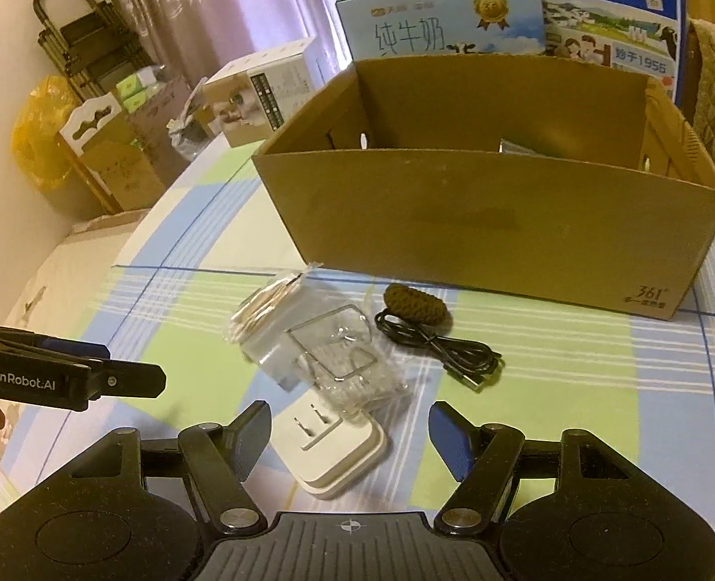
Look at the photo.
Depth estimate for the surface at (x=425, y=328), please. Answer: The camera is 0.26 metres from the surface at (x=425, y=328).
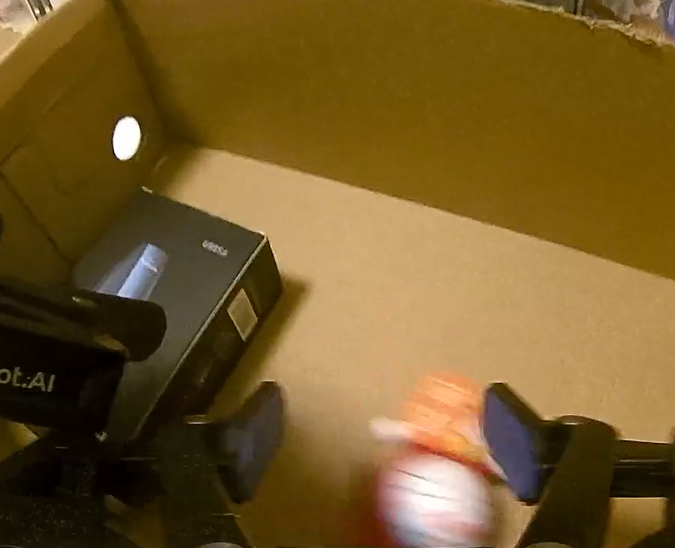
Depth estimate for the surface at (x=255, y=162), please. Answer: The camera is 0.32 metres from the surface at (x=255, y=162).
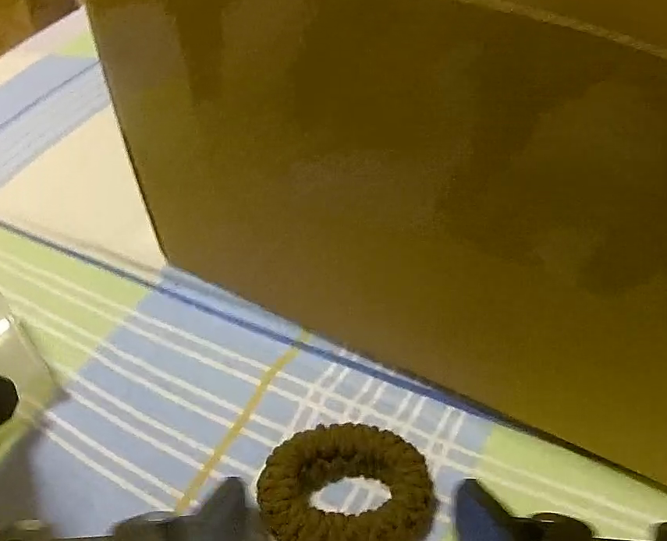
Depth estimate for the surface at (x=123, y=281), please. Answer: The camera is 0.24 metres from the surface at (x=123, y=281).
